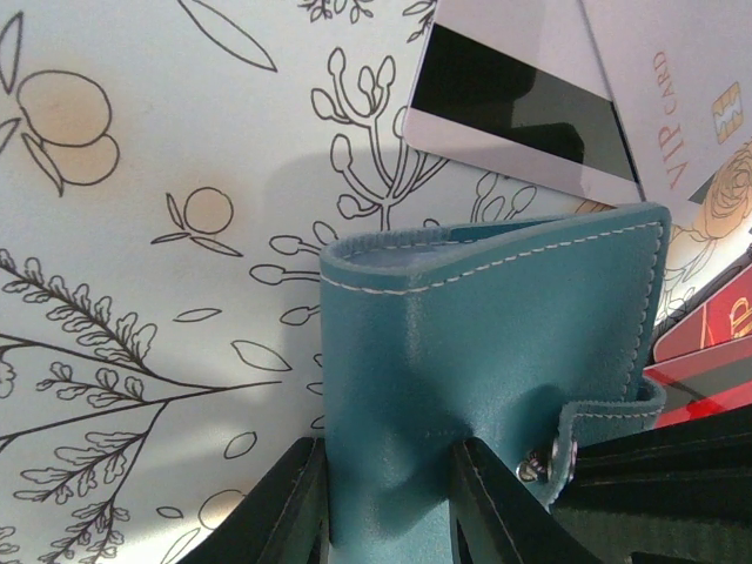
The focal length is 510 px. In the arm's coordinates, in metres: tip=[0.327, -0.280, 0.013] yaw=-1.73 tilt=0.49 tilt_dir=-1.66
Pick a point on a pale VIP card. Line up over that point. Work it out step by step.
Pale VIP card: at (703, 59)
Going straight down, the gripper lands at: (391, 464)
Error right in the picture ≈ 0.077 m
Error up in the picture ≈ 0.069 m
Picture right, in the arm's axes = (cos(yaw), sin(yaw)) = (cos(-1.73), sin(-1.73)) = (-0.159, -0.987)
Picture up, in the arm's axes = (-sin(yaw), cos(yaw)) = (0.987, -0.159)
Move = error right × picture right + error up × picture up = 0.077 × (-0.159, -0.987) + 0.069 × (0.987, -0.159) = (0.056, -0.087) m
Target = tip + move = (0.327, -0.280) + (0.056, -0.087) = (0.383, -0.367) m
Length of the move = √(0.056² + (-0.087)²) = 0.103 m
Lined up to begin with (within 0.02 m)? 0.103 ≥ 0.02, so no
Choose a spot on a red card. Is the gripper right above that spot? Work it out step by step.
Red card: at (740, 310)
Going straight down, the gripper lands at: (391, 464)
Error right in the picture ≈ 0.118 m
Error up in the picture ≈ 0.001 m
Picture right, in the arm's axes = (cos(yaw), sin(yaw)) = (cos(-1.73), sin(-1.73)) = (-0.159, -0.987)
Picture up, in the arm's axes = (-sin(yaw), cos(yaw)) = (0.987, -0.159)
Move = error right × picture right + error up × picture up = 0.118 × (-0.159, -0.987) + 0.001 × (0.987, -0.159) = (-0.018, -0.117) m
Target = tip + move = (0.327, -0.280) + (-0.018, -0.117) = (0.309, -0.397) m
Length of the move = √((-0.018)² + (-0.117)²) = 0.118 m
Lined up (within 0.02 m)? 0.118 ≥ 0.02, so no
